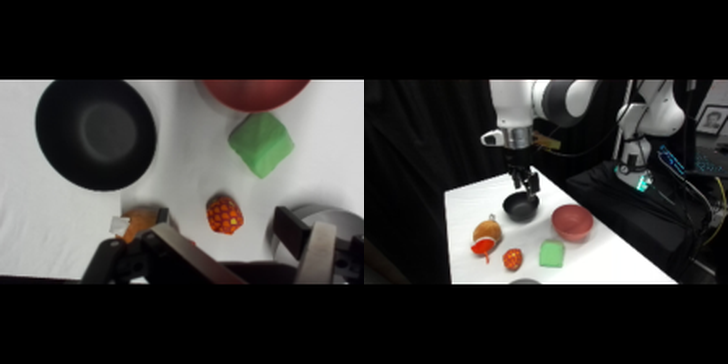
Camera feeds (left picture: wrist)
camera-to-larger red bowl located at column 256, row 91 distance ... 0.326 m.
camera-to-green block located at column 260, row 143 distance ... 0.318 m.
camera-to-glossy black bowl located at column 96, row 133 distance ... 0.349 m.
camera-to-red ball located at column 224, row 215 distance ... 0.347 m.
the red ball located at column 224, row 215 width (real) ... 0.061 m.
